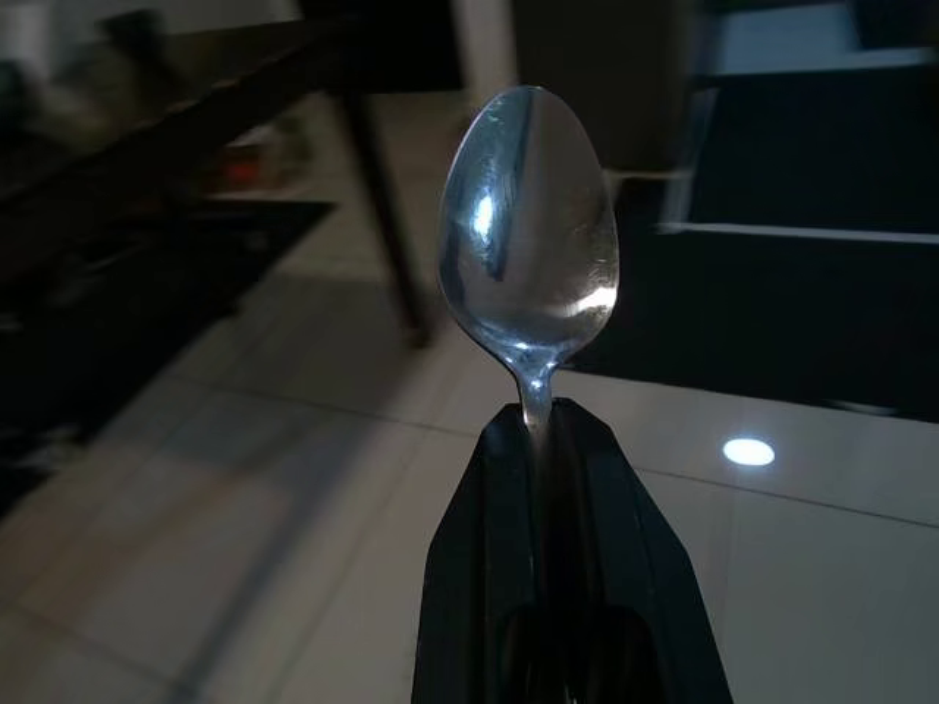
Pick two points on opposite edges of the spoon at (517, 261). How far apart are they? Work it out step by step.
Real size ≈ 3.9 cm
Edge pixels: (439, 261), (618, 261)
Size in pixels = 618 - 439 = 179 px
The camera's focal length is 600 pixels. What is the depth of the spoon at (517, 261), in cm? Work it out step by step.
Depth = focal length * real size / size in pixels = 600 * 3.9 / 179 = 13.1 cm
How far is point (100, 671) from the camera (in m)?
0.87
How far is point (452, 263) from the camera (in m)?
0.12
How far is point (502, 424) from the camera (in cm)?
9.6
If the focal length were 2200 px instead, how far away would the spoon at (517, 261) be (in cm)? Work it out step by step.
Depth = focal length * real size / size in pixels = 2200 * 3.9 / 179 = 47.9 cm
